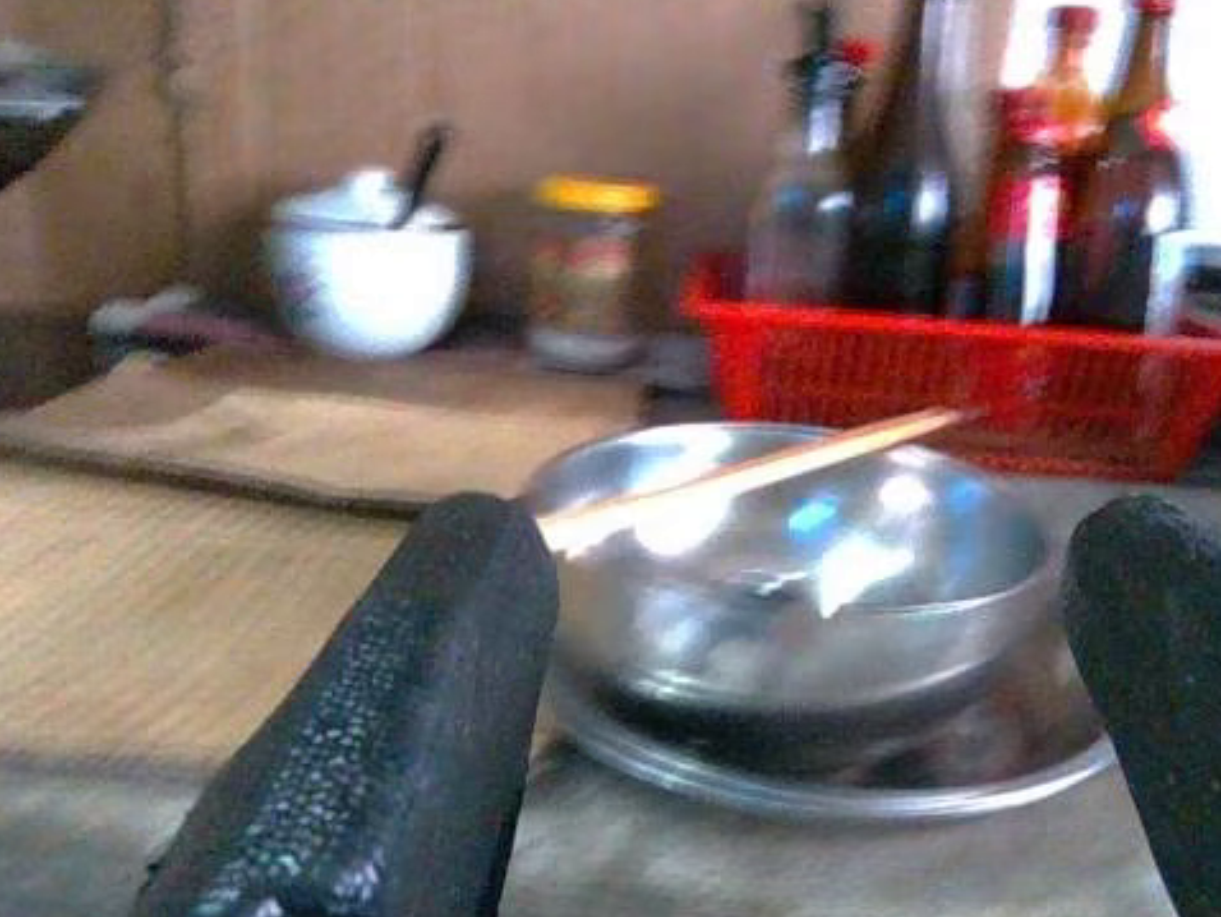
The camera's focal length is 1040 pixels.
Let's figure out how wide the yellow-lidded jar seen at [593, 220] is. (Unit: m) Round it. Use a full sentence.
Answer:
From the image, the width of the yellow-lidded jar seen at [593, 220] is estimated at 0.06 m.
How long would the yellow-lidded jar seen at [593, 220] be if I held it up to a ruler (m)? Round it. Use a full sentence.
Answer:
Measured along its longest side, the yellow-lidded jar seen at [593, 220] is about 0.12 m.
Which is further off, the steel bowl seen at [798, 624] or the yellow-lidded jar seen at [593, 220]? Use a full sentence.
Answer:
Between the steel bowl seen at [798, 624] and the yellow-lidded jar seen at [593, 220], the one lying at greater depth is the yellow-lidded jar.
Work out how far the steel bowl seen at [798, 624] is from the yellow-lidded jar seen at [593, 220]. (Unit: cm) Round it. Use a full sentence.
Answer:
The 3D distance between the steel bowl seen at [798, 624] and the yellow-lidded jar seen at [593, 220] comes to 45 cm.
